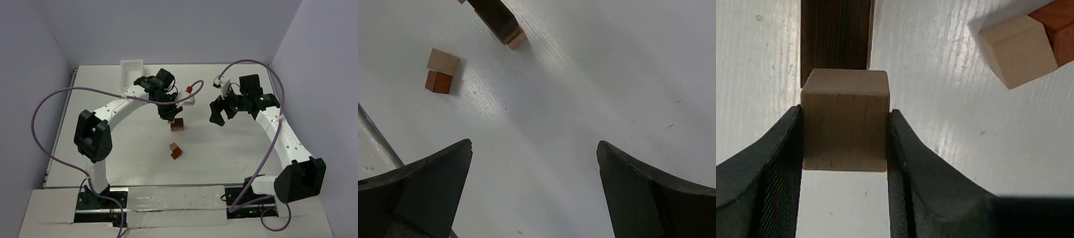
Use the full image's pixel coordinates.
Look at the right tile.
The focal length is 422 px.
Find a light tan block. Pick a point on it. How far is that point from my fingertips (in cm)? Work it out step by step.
Where the fingertips would meet: at (846, 115), depth ≈ 14.9 cm
Light tan block: at (846, 111), depth ≈ 14.4 cm
Ahead = object depth − fingertip depth = 14.4 − 14.9 = -0.5 cm
Right of the fingertips ≈ 0.0 cm
Down from the fingertips ≈ -0.2 cm
Distance = √(ahead² + right² + down²) = √((-0.5)² + 0.0² + (-0.2)²) = 0.5 cm
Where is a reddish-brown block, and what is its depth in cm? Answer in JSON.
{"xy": [1071, 27], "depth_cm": 21.7}
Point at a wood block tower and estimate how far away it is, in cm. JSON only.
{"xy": [836, 9], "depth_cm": 18.0}
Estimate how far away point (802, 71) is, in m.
0.190
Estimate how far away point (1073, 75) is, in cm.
26.8
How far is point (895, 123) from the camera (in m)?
0.125
